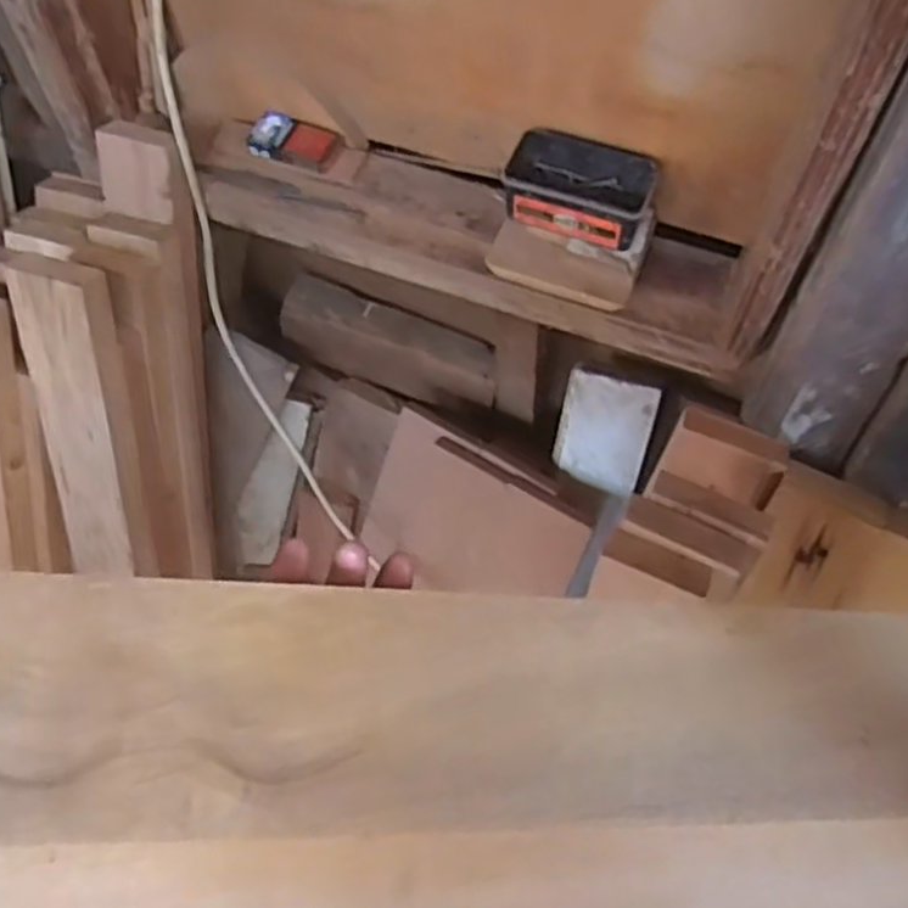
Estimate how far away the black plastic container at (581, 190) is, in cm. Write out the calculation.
Edge pixels: (507, 163), (653, 211)
Physical span ~ 15.1 cm
Span in the image = sqrt((653 - 507)**2 + (211 - 163)**2) = 154 px
Focal length ~ 860 px
Distance = focal length * physical span / span in the image = 860 * 15.1 / 154 = 84.3 cm
